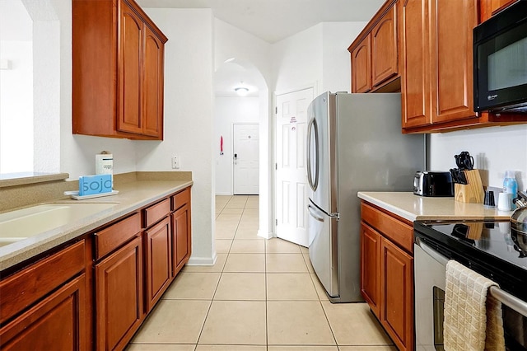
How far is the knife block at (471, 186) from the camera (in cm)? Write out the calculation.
Opposite edges: (469, 170), (469, 203)
Actual size ≈ 19.9 cm
Apparent size = 203 − 170 = 33 px
Focal length ≈ 270 px
Distance from the camera = focal length × actual size ÷ apparent size = 270 × 19.9 ÷ 33 = 162.8 cm
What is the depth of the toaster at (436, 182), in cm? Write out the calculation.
Opposite edges: (413, 183), (453, 183)
Actual size ≈ 27.3 cm
Apparent size = 453 − 413 = 40 px
Distance from the camera = focal length × actual size ÷ apparent size = 270 × 27.3 ÷ 40 = 184.3 cm
